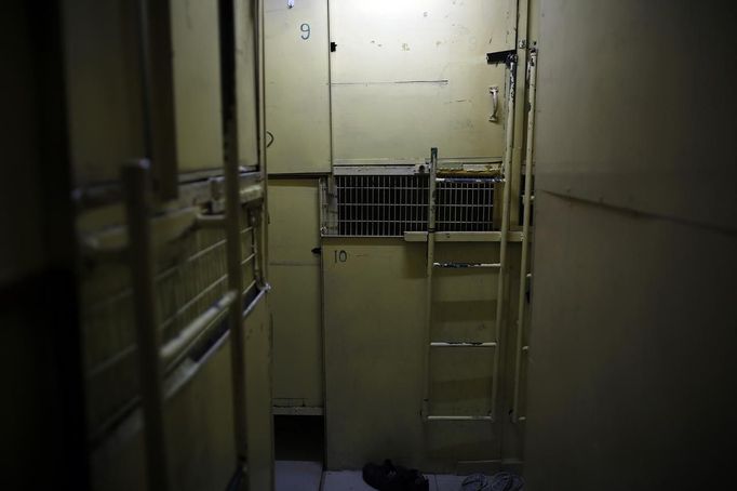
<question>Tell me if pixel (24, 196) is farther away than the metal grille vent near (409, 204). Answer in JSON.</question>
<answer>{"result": false}</answer>
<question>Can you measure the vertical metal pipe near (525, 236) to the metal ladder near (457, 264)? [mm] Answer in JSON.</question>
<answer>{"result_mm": 329}</answer>
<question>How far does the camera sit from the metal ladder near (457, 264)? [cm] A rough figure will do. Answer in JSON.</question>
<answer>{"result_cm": 318}</answer>
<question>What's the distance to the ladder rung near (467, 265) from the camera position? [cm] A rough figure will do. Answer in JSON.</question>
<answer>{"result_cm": 318}</answer>
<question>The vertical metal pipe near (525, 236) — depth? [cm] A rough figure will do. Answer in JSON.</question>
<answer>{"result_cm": 306}</answer>
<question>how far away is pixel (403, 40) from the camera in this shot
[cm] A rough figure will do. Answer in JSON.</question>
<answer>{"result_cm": 310}</answer>
